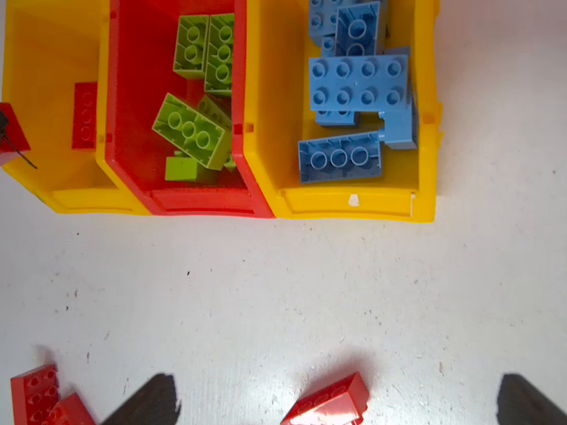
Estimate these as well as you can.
Prompt: Say whether the red lego at (319,415) appears up or down from the stray blue brick at (343,157) in the image.
(1) up (2) down
Response: (2) down

Prompt: Will moving the gripper forward by 0.087 metres undershoot the stray blue brick at (343,157) at the fingertips?
(1) Yes (2) No
Response: (1) Yes

Prompt: How should the gripper move sideways to line up with the stray blue brick at (343,157): to the left or to the right?
(1) left (2) right
Response: (2) right

